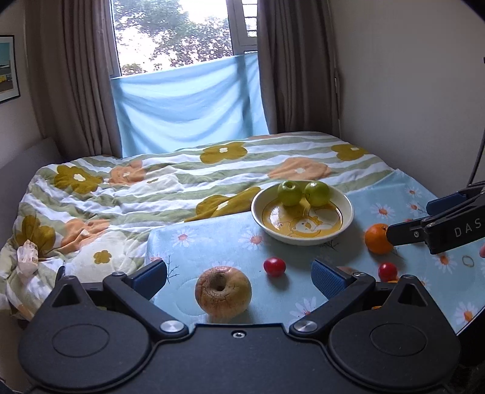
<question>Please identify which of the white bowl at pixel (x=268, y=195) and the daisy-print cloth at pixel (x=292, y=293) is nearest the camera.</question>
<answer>Looks like the daisy-print cloth.</answer>
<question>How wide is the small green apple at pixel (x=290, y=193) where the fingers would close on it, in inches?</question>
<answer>It measures about 1.9 in.</answer>
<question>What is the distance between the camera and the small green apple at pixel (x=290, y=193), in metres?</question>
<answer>I'd estimate 0.439 m.</answer>
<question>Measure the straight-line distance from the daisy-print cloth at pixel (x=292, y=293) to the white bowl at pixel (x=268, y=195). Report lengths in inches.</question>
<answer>Close to 9.3 in.</answer>
